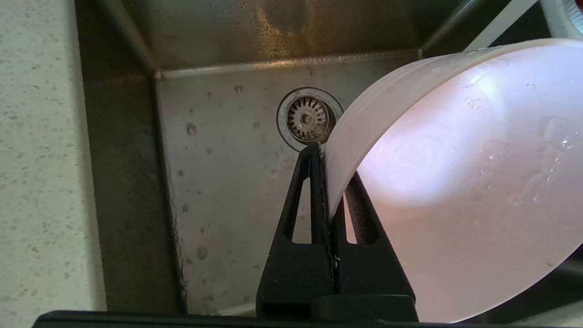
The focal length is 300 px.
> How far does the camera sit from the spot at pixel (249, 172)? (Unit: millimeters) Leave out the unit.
471
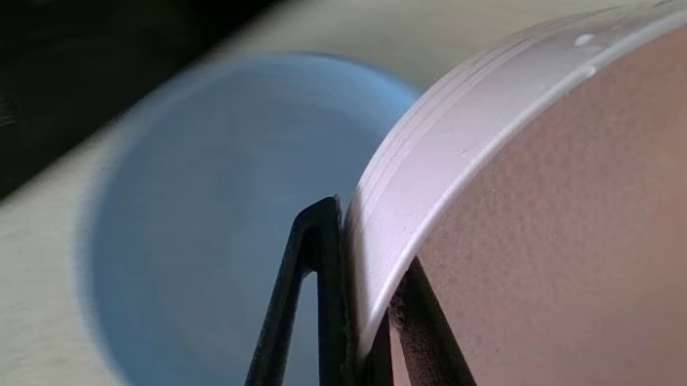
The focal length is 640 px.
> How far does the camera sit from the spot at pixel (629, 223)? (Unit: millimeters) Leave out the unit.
182
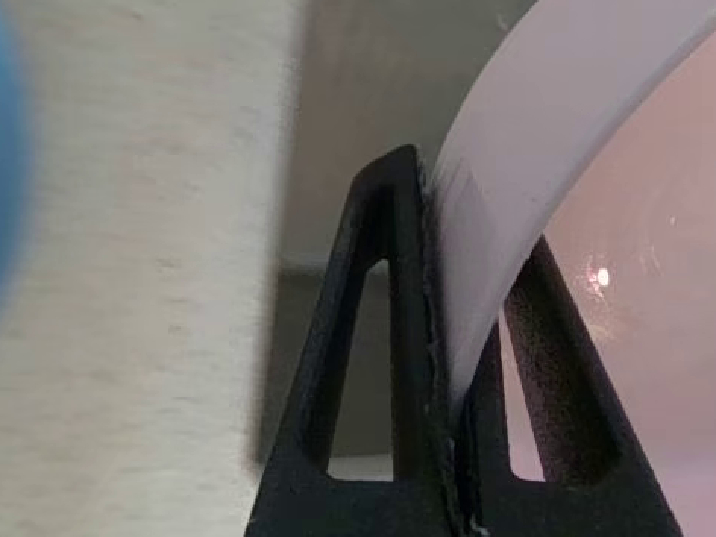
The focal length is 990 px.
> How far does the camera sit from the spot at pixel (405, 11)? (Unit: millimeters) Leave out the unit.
584
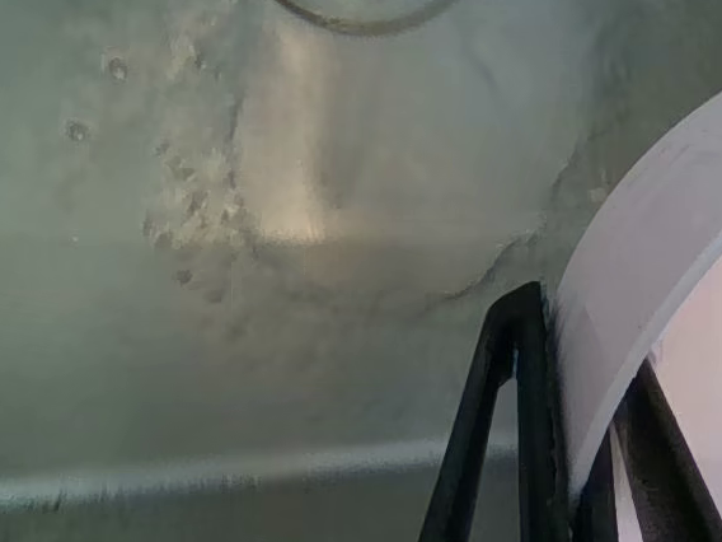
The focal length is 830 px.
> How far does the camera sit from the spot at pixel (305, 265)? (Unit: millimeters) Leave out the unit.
395
